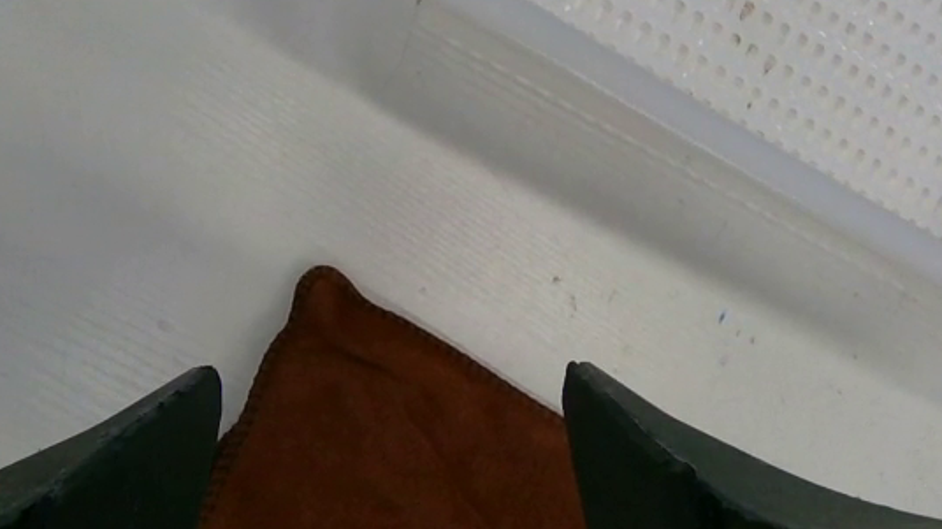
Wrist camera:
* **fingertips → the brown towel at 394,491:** 14cm
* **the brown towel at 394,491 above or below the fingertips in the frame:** below
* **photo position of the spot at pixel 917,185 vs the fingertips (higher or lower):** higher
